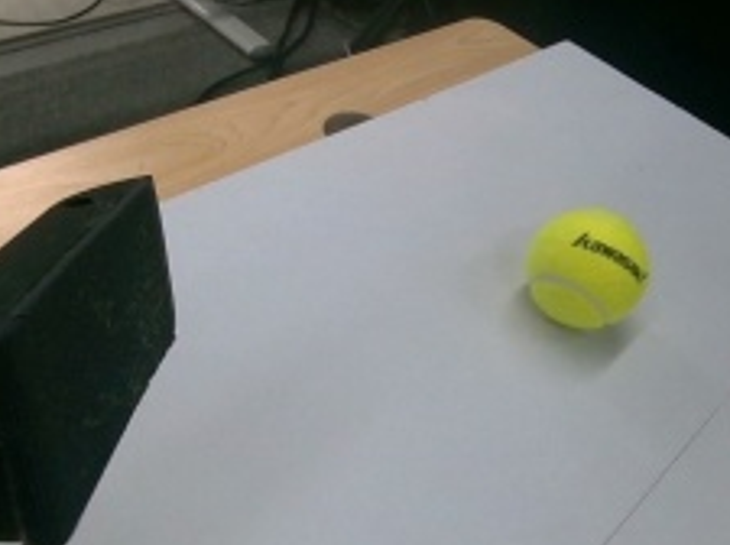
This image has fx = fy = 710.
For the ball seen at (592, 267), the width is 0.064 m.
